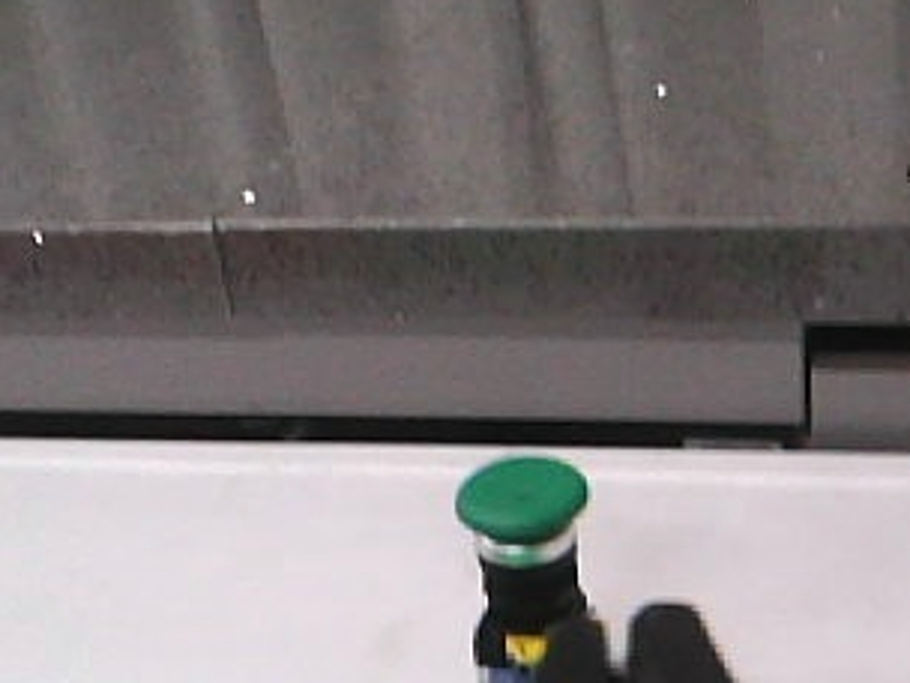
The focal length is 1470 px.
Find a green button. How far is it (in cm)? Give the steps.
Location: (522, 498)
Edge pixels: (456, 500), (585, 500)
Size in pixels = 585 - 456 = 129 px
Real size ≈ 3.6 cm
Depth = focal length * real size / size in pixels = 1470 * 3.6 / 129 = 41.0 cm
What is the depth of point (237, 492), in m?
0.579
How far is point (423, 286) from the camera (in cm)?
56.0
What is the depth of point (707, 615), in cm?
48.7
